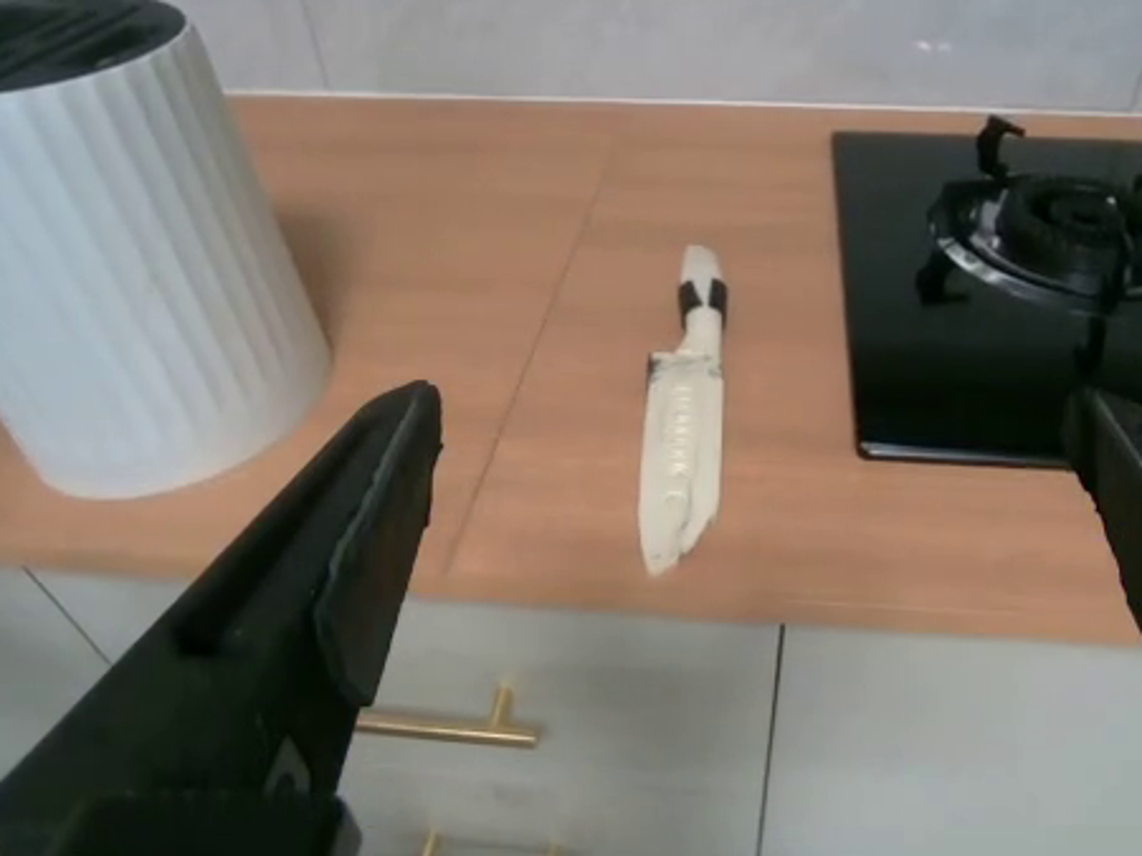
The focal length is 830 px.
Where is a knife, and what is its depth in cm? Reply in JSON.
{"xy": [684, 411], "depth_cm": 42.7}
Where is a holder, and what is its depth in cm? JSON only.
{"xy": [94, 231], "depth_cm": 32.5}
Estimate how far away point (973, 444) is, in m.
0.425
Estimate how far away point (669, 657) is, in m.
0.381
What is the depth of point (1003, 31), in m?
0.743
